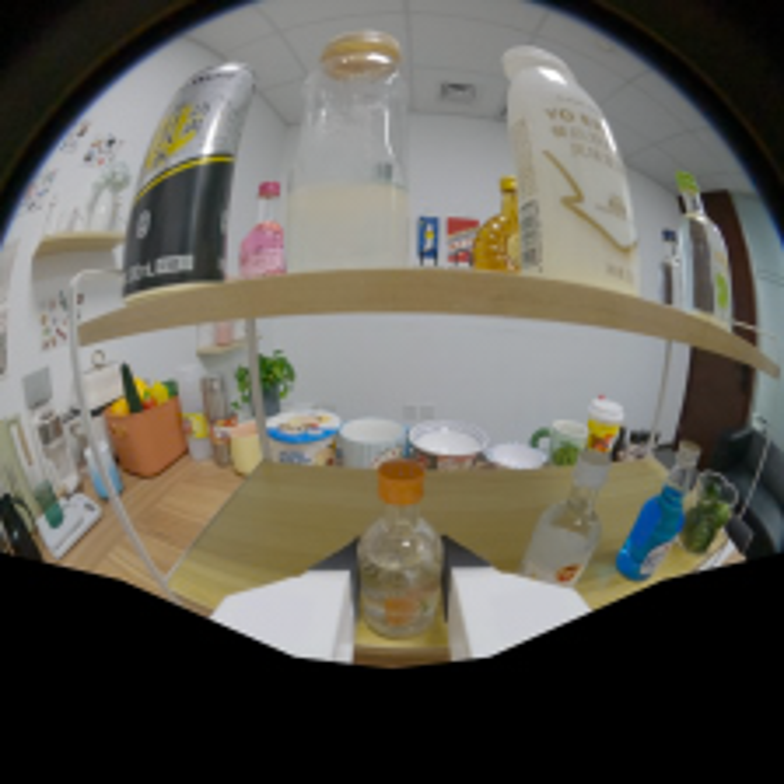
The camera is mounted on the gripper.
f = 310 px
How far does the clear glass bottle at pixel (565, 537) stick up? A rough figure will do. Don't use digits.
Ten centimetres.

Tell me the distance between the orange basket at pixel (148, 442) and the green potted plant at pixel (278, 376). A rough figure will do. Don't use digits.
Eighty-two centimetres.

